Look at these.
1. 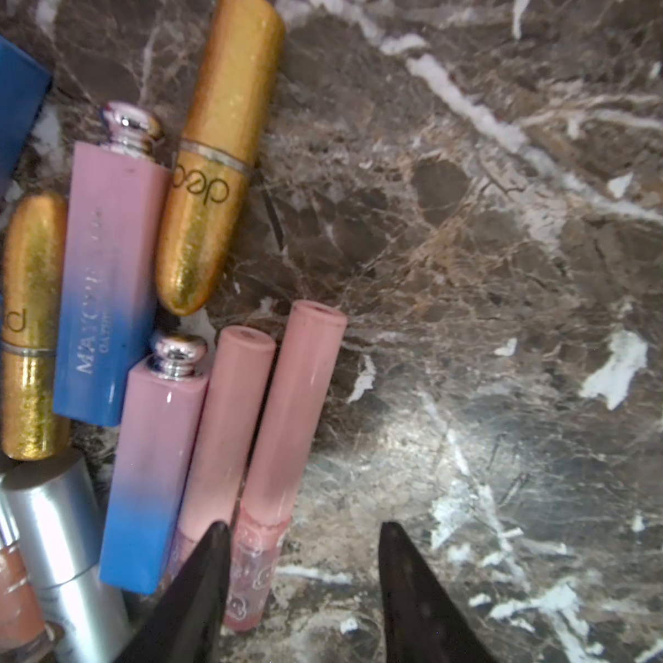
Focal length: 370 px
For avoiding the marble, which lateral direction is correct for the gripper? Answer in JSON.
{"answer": "left"}

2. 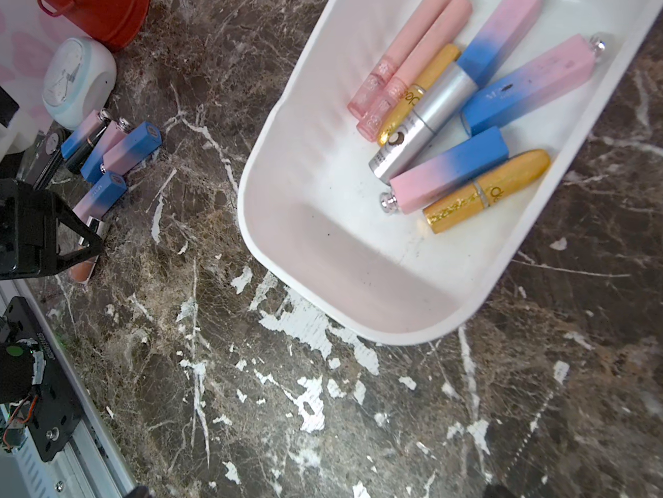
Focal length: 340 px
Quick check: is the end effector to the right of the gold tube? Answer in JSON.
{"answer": false}

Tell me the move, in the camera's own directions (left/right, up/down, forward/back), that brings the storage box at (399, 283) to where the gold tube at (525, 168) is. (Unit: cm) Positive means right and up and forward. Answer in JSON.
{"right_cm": 6.3, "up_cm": 6.2, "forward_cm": -4.0}

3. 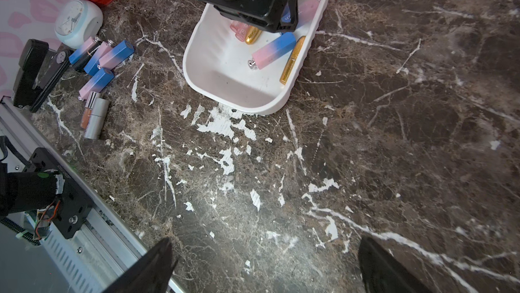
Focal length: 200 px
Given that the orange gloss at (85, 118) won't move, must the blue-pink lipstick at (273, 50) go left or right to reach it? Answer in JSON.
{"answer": "left"}

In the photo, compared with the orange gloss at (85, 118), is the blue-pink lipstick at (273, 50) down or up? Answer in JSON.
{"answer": "up"}

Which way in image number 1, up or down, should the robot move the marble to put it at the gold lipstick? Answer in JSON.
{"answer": "up"}

